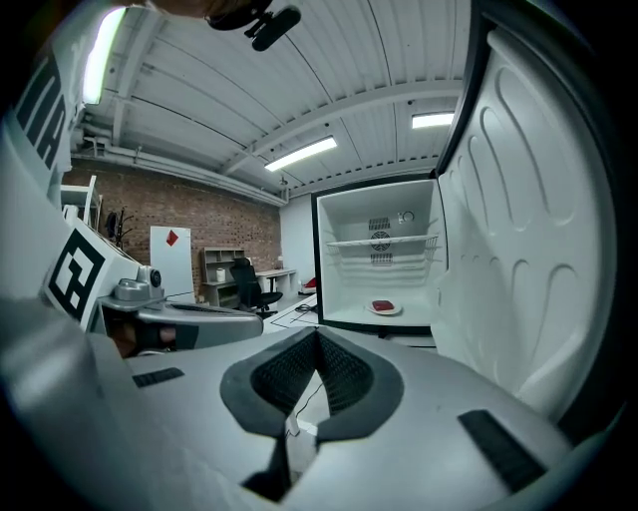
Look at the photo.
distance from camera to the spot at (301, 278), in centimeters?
394.5cm.
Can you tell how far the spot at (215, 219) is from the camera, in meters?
2.570m.
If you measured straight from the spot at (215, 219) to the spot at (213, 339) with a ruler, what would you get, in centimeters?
321.6cm.
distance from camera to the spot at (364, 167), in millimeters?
3030mm.
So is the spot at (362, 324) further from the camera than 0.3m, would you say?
Yes.
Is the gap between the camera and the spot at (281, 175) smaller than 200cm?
No.
